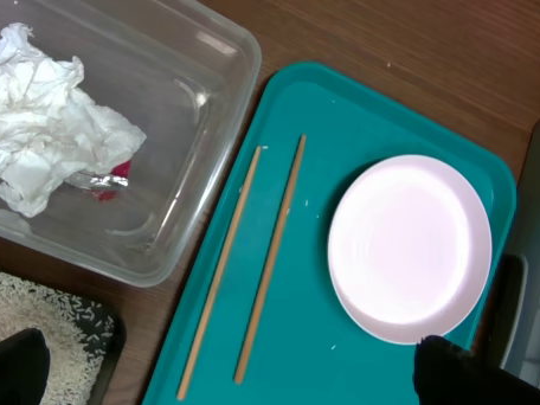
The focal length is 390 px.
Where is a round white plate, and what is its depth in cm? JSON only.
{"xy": [410, 248], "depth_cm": 39.5}
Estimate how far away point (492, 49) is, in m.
0.426
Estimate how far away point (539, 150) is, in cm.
42.5
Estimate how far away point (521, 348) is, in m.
0.376
